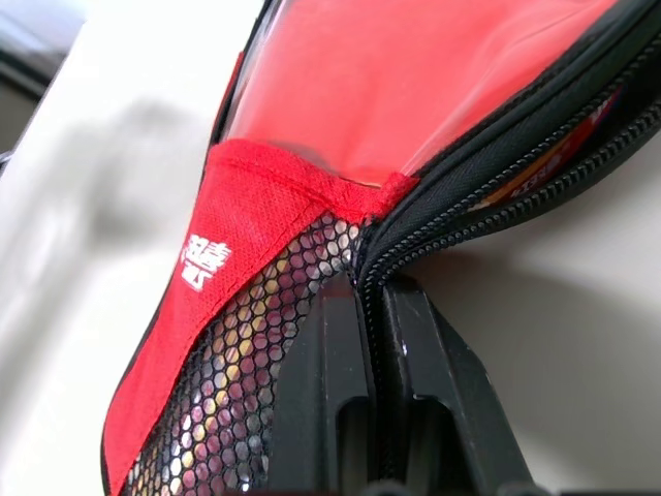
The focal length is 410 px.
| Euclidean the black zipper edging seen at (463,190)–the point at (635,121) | 33 mm |
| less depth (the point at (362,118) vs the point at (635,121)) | The point at (635,121) |
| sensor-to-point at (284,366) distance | 67 mm |
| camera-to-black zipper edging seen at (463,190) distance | 75 mm |
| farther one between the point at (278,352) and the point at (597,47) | The point at (278,352) |
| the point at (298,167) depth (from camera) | 107 mm |
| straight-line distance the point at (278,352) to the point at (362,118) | 68 mm |
